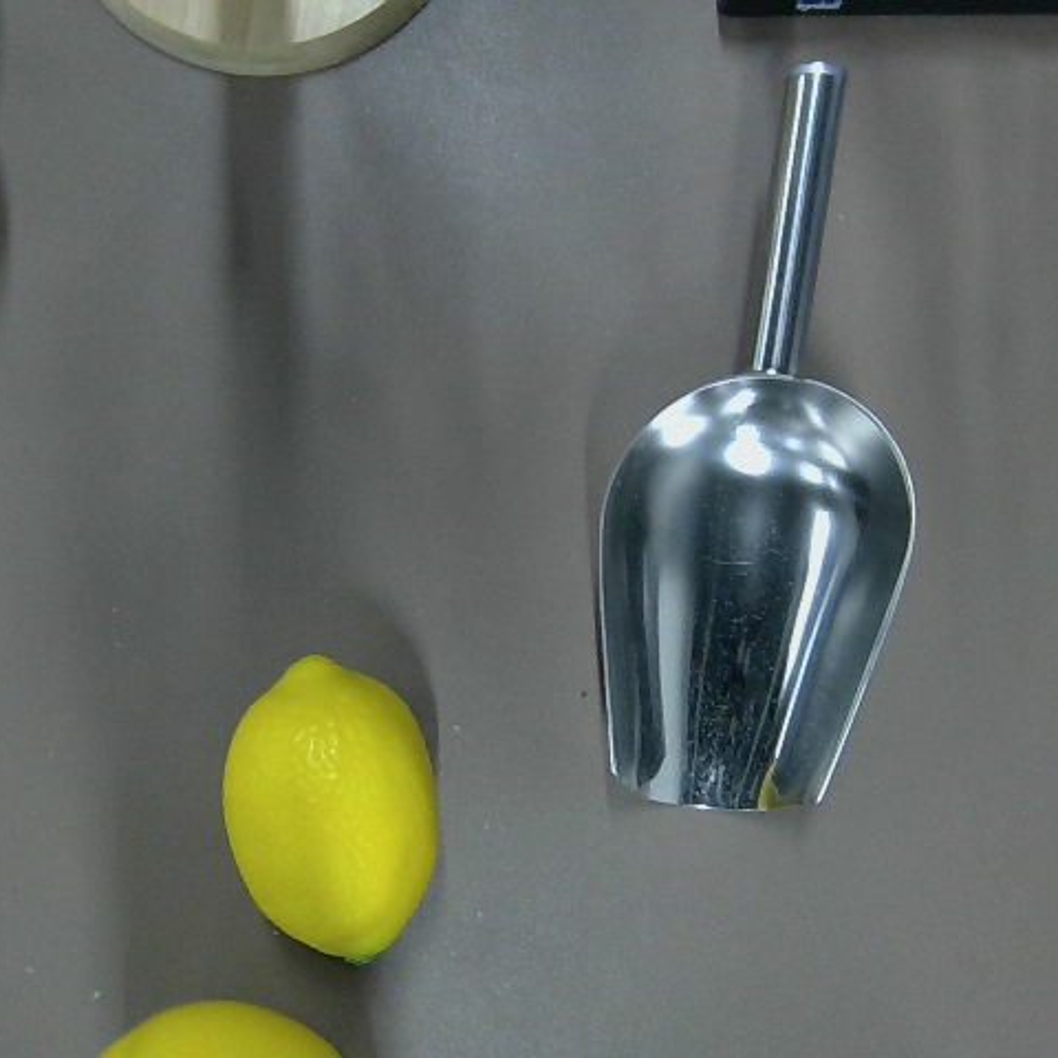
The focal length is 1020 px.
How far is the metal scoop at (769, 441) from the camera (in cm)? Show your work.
Actual size ≈ 7.8 cm
Endpoints: (668, 407), (910, 488)
Size in the image = √((910 − 668)² + (488 − 407)²) = 255 px
Depth = focal length × actual size ÷ size in the image = 1020 × 7.8 ÷ 255 = 31.2 cm
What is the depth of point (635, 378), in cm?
35.6
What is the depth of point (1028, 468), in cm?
35.5
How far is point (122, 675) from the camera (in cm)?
35.3
